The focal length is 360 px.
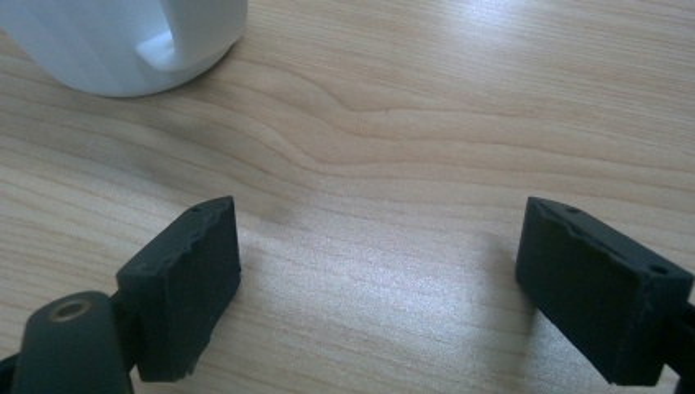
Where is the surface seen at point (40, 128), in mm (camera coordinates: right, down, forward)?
(-111, -25, 128)

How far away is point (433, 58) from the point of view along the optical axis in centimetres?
14.5

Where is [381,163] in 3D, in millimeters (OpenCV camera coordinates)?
(12, -12, 121)

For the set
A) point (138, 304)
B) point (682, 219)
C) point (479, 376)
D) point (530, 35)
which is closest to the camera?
point (138, 304)

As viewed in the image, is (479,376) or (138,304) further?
(479,376)

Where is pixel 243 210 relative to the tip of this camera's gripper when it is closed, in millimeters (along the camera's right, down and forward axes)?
(-42, -4, 1)

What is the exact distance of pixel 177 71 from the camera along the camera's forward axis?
4.91 inches

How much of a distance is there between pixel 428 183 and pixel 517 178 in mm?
30

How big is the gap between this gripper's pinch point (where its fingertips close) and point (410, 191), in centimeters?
1.6

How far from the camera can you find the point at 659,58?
0.478 ft

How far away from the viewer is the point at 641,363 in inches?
2.43

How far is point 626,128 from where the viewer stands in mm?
129

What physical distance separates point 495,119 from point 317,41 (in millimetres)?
79

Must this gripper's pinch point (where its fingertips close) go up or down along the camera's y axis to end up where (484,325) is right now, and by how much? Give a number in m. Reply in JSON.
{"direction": "down", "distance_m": 0.027}

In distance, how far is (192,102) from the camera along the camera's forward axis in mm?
133

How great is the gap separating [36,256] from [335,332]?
92 mm

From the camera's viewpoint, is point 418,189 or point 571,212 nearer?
point 571,212

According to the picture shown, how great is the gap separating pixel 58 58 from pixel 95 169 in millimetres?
37

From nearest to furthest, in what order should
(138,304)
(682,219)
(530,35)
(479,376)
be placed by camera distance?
1. (138,304)
2. (479,376)
3. (682,219)
4. (530,35)

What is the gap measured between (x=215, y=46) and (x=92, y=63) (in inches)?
1.52

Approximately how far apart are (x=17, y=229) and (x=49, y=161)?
0.98 inches

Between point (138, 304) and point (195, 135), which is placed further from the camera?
point (195, 135)

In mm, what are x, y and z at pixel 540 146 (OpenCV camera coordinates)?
(69, -18, 125)

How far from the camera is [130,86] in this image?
0.406ft

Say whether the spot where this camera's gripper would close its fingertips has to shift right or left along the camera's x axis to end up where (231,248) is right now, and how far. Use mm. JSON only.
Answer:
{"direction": "left", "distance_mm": 36}

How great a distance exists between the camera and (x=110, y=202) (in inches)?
4.49

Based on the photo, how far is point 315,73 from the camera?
140mm
